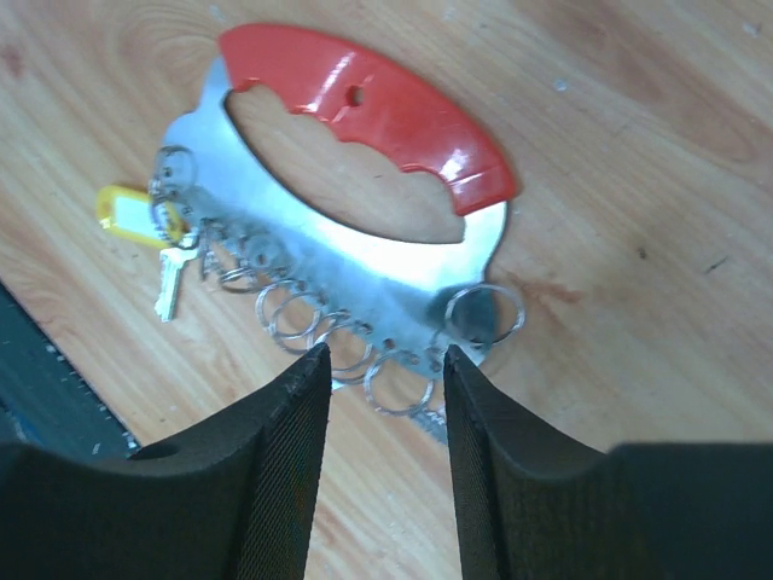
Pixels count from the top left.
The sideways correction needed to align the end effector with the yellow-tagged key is 117 mm left.
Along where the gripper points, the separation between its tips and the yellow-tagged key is 89 mm.
